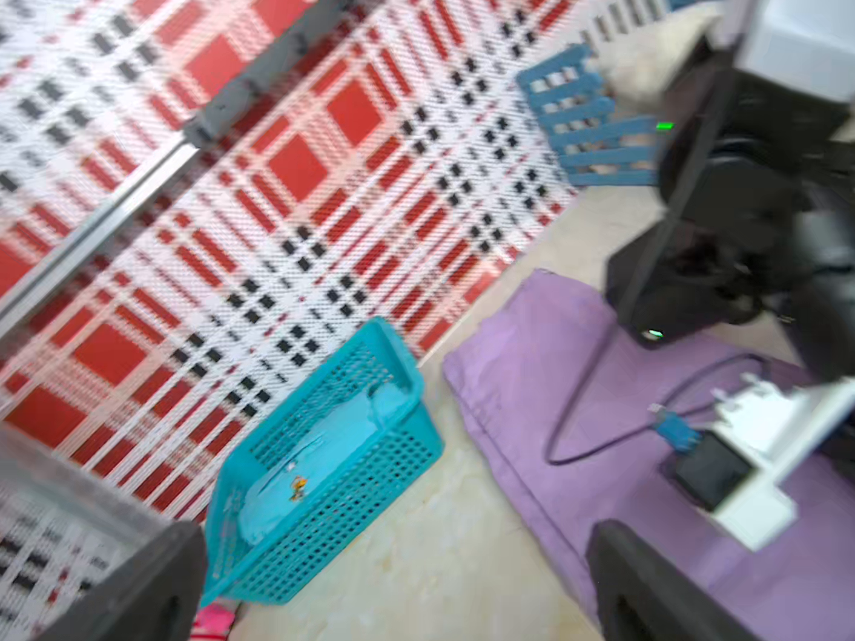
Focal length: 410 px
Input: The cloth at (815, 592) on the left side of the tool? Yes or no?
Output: no
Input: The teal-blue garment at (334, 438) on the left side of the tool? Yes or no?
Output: yes
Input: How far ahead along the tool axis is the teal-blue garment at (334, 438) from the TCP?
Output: 33.5 cm
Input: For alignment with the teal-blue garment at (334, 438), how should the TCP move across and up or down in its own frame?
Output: 7.1 cm to the left and 27.9 cm down
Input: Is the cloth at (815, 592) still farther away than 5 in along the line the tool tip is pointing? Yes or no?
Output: no
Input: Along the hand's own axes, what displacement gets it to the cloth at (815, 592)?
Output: 24.0 cm to the right, 14.8 cm down and 7.6 cm forward
